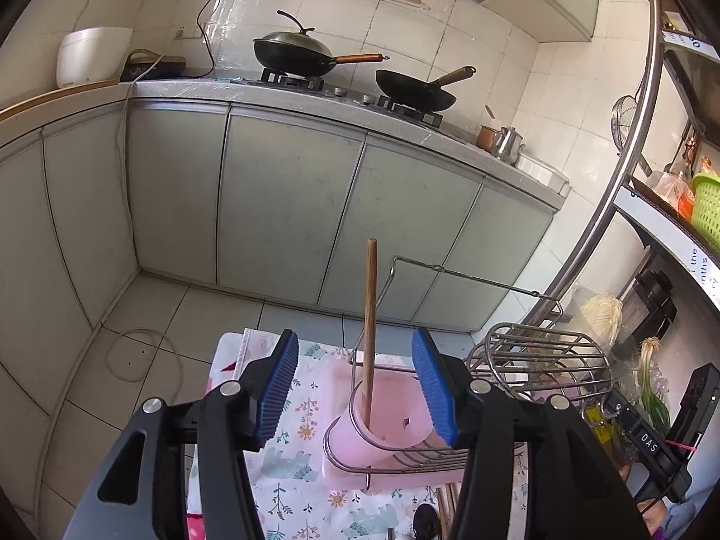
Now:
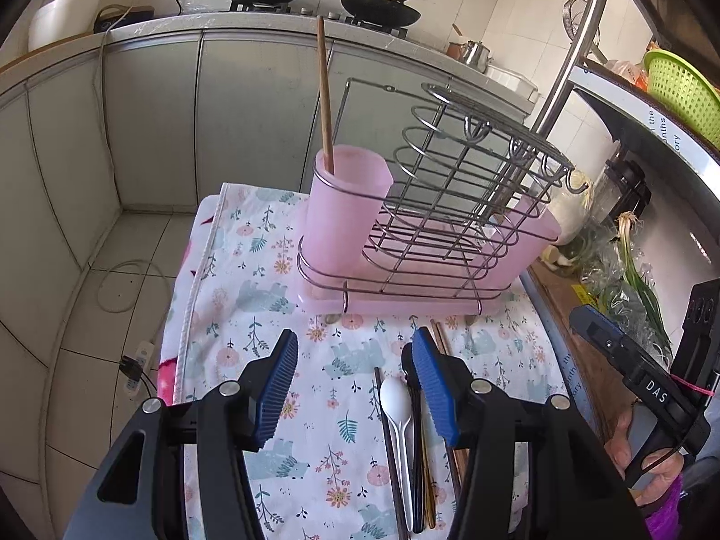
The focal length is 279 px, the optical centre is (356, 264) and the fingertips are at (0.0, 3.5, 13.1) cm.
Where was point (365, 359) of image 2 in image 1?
[380, 522]
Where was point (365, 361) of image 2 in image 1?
[380, 524]
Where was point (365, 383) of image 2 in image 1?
out of view
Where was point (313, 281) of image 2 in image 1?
[338, 465]
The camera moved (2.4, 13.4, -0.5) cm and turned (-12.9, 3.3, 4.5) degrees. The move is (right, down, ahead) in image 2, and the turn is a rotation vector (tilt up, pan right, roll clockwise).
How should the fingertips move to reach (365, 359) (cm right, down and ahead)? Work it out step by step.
Match in image 1: (380, 522)
Lens distortion: too large to triangulate
Estimated depth: about 27.7 cm
Right of the camera: about 0.9 cm
Down from the camera: about 9.8 cm
From the fingertips = (right, down, depth) - fingertips = (0.9, 9.8, 27.7) - (0.0, 3.5, 13.1) = (0.9, 6.3, 14.6) cm
Would the fingertips close on that exact spot? no
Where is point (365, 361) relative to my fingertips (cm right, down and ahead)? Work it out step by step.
Match in image 1: (380, 524)
Lens distortion: too large to triangulate
Estimated depth: about 27.6 cm
Right of the camera: about 0.9 cm
Down from the camera: about 10.0 cm
From the fingertips = (right, down, depth) - fingertips = (0.9, 10.0, 27.6) - (0.0, 3.5, 13.1) = (0.9, 6.5, 14.5) cm
Would the fingertips close on that exact spot? no
